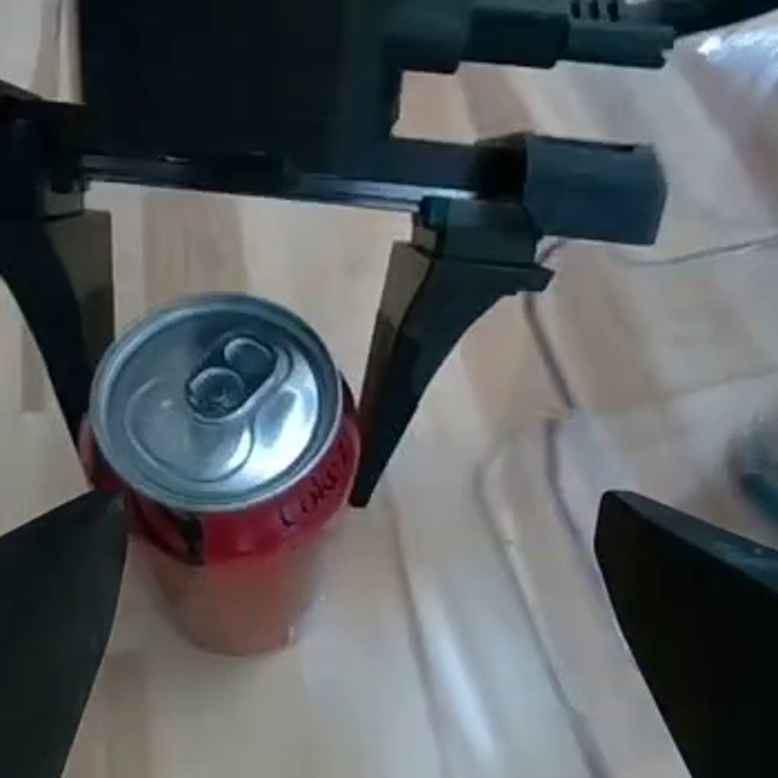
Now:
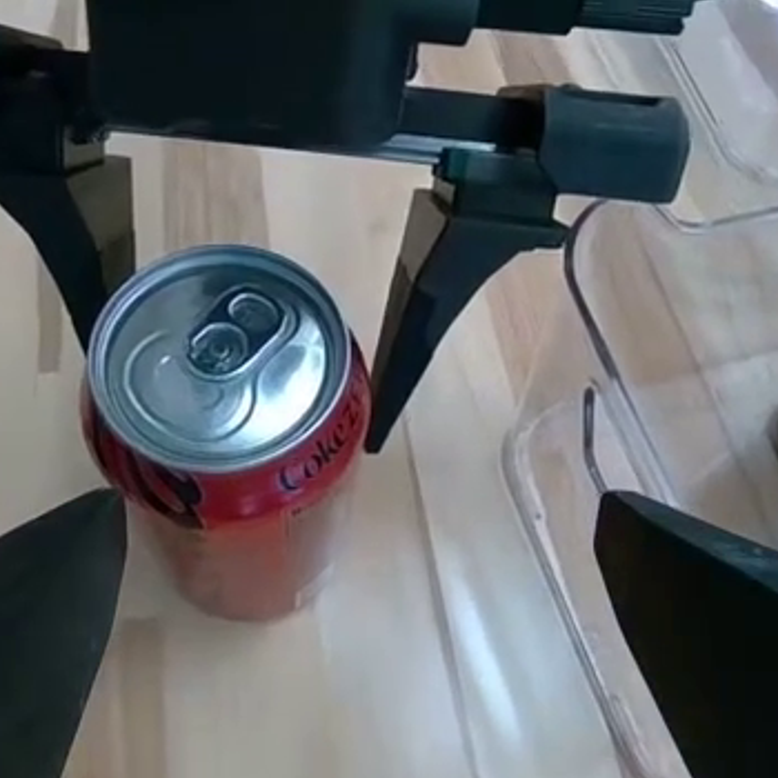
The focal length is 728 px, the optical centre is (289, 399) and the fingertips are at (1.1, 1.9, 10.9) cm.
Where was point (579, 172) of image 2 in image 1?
[561, 215]
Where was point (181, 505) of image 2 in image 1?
[182, 543]
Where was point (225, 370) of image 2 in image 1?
[223, 412]
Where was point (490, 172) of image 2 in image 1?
[471, 217]
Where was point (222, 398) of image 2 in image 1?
[221, 440]
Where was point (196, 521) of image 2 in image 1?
[196, 558]
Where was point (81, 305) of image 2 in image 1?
[58, 354]
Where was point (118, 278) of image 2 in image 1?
[106, 328]
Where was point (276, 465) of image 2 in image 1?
[275, 503]
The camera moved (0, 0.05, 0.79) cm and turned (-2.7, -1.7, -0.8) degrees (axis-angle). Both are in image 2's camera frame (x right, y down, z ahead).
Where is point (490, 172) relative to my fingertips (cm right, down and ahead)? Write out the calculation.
Match in image 1: (471, 217)
Lens distortion: too large to triangulate
Depth ~ 16.4 cm
Right of the camera = (x - centre x) * depth / focal length = (490 - 289) * 16.4 / 728 = 4.5 cm
Down from the camera = (y - centre y) * depth / focal length = (172 - 399) * 16.4 / 728 = -5.1 cm
Offset = (right, down, depth) - fingertips = (4.5, -5.1, 16.4) - (1.1, 1.9, 10.9) = (3.4, -7.0, 5.5) cm
Between the fingers? no
